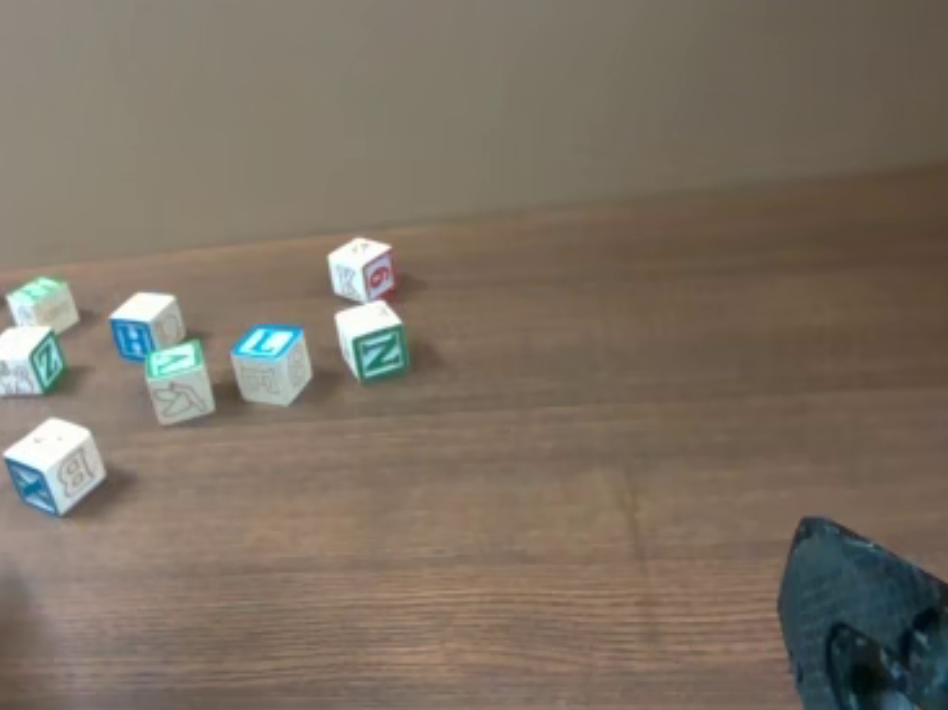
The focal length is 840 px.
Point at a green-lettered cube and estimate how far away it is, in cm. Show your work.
Position in the image: (371, 327)
Opposite edges: (364, 307), (381, 378)
Span in pixels = √((381 − 364)² + (378 − 307)²) = 73 px
Real span ≈ 3.9 cm
Distance = focal length × real span ÷ span in pixels = 840 × 3.9 ÷ 73 = 44.9 cm
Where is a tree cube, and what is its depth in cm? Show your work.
Position in the image: (27, 353)
Opposite edges: (23, 327), (23, 395)
Span in pixels = 395 − 327 = 68 px
Real span ≈ 3.9 cm
Distance = focal length × real span ÷ span in pixels = 840 × 3.9 ÷ 68 = 48.2 cm
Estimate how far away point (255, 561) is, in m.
0.347
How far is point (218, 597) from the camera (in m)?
0.333
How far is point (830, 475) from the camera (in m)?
0.342
